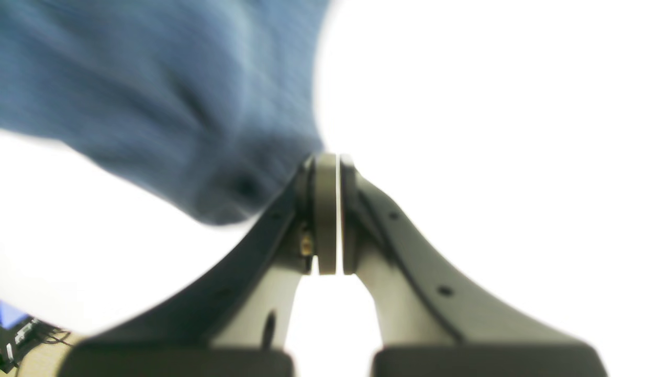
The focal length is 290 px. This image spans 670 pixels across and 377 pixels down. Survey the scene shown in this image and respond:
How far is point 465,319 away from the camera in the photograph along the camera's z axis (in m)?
0.050

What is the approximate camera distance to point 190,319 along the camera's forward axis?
0.163 feet

